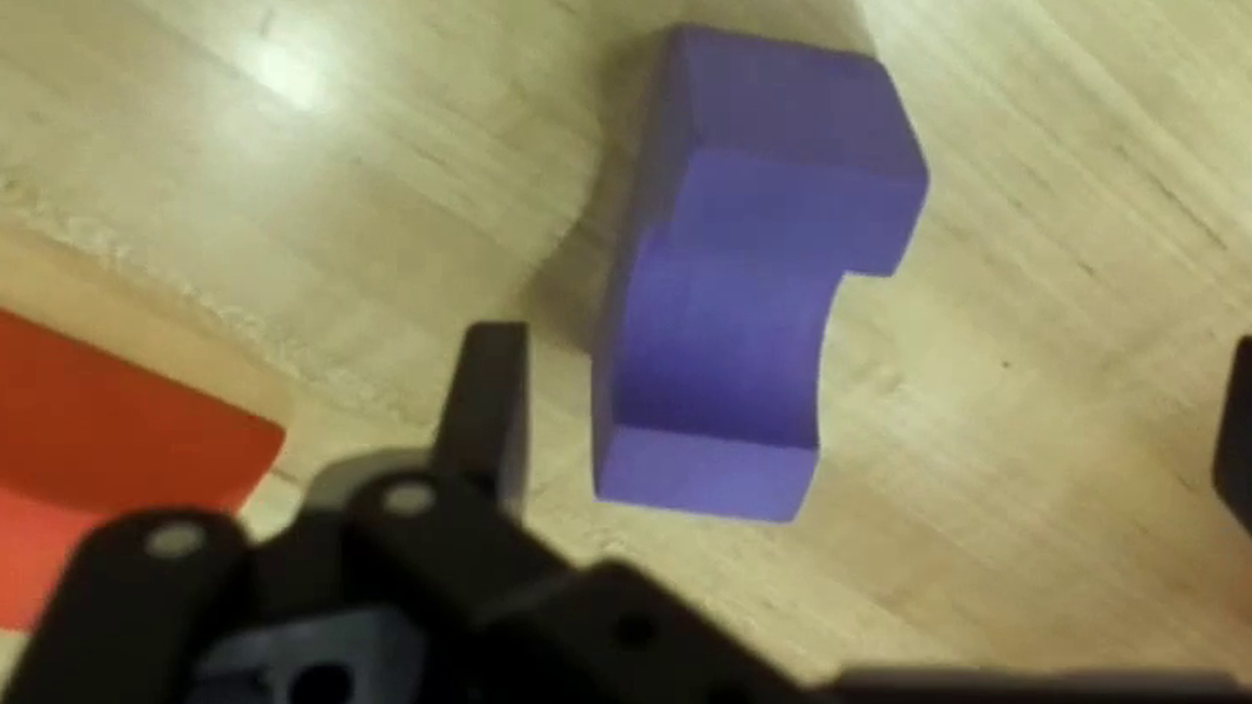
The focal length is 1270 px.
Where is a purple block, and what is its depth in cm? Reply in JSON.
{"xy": [781, 181], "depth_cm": 18.4}
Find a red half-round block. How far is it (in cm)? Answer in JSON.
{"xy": [2, 437], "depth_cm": 22.3}
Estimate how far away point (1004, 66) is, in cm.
22.0
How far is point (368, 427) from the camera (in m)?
0.262
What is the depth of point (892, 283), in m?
0.246
